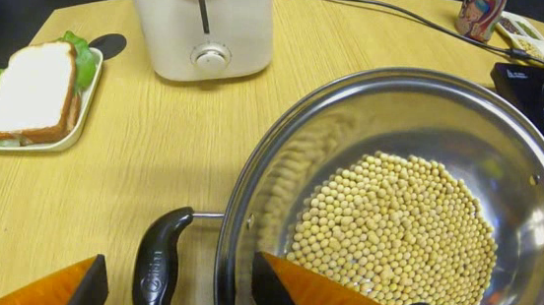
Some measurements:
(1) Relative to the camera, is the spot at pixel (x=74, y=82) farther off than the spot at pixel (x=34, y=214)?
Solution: Yes.
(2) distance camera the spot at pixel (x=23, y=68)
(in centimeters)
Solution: 20.3 centimetres.
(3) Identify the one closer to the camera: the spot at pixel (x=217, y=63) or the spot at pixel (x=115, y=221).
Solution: The spot at pixel (x=115, y=221).
